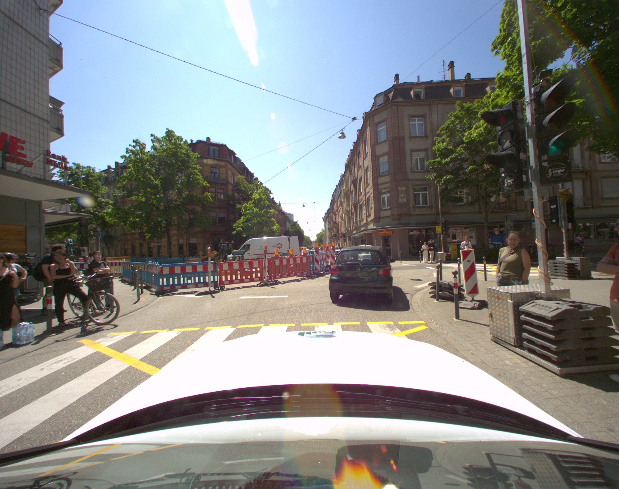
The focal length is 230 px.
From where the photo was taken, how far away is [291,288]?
8.19 metres

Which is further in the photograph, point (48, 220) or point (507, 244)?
point (48, 220)

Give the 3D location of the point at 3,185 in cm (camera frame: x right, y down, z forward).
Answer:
(-877, -161, 654)

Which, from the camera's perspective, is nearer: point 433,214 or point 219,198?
point 433,214

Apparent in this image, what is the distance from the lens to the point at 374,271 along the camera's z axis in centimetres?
557

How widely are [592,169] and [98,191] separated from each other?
6593 cm

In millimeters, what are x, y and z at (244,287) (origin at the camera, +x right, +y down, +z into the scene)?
(-2674, 1691, 8922)

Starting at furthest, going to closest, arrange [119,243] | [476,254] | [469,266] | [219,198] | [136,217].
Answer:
1. [119,243]
2. [219,198]
3. [136,217]
4. [476,254]
5. [469,266]

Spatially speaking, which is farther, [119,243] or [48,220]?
[119,243]

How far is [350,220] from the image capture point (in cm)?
4250

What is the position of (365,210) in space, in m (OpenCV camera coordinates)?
(6.46, -4.01, 29.12)

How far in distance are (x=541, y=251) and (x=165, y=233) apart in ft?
131

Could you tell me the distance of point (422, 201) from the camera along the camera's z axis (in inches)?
918

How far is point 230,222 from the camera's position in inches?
1330

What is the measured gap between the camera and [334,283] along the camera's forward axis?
5.77m

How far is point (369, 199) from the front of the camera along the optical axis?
28.2 m

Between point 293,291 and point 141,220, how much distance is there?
2968 cm

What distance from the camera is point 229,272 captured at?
14.1 meters

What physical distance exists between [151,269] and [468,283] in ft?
38.9

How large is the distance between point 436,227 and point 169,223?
34.2 m

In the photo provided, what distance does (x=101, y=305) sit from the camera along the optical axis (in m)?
5.68

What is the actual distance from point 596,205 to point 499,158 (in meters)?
31.8

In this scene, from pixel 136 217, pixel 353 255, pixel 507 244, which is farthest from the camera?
pixel 136 217
